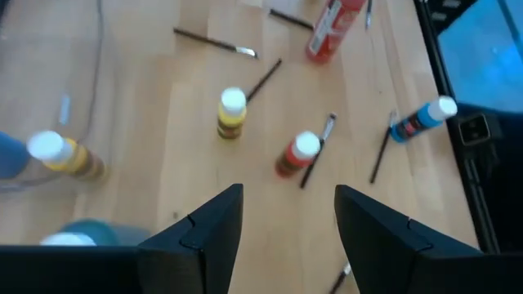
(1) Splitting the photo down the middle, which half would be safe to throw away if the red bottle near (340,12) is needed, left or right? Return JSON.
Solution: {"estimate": "left"}
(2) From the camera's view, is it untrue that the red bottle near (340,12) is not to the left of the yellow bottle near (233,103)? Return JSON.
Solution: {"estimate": "no"}
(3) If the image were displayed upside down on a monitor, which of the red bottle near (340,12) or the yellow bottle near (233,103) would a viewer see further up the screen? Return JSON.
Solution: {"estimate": "the yellow bottle"}
